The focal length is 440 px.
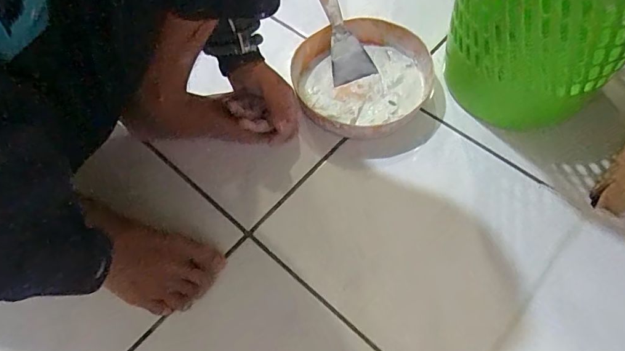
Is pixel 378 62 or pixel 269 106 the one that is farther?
pixel 378 62

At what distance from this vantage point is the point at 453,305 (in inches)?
19.06

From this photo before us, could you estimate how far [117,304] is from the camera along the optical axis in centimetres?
49.7

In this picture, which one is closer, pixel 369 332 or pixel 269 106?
pixel 369 332

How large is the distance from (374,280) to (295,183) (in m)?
0.159

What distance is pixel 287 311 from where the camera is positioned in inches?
19.89

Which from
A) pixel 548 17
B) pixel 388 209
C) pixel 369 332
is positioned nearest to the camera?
pixel 548 17

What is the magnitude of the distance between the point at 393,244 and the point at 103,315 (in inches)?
13.46

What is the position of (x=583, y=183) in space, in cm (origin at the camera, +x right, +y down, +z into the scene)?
(34.0, 1.0, 54.8)

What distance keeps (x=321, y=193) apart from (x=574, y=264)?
30.5 centimetres

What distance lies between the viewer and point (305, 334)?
19.43 inches

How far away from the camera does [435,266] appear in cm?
50.9

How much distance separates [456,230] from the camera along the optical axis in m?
0.526

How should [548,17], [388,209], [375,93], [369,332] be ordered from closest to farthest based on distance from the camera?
[548,17], [369,332], [388,209], [375,93]

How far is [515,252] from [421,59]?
290mm

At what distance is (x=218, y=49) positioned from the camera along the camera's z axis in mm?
572

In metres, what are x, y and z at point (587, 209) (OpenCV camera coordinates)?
(0.333, 0.042, 0.530)

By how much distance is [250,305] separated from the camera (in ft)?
1.684

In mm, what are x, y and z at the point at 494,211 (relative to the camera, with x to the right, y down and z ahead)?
(226, 45, 543)

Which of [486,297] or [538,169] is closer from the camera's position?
[486,297]

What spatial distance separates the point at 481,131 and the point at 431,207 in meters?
0.137

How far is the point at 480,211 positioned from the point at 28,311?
21.20 inches

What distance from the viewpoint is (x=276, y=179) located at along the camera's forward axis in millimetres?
579
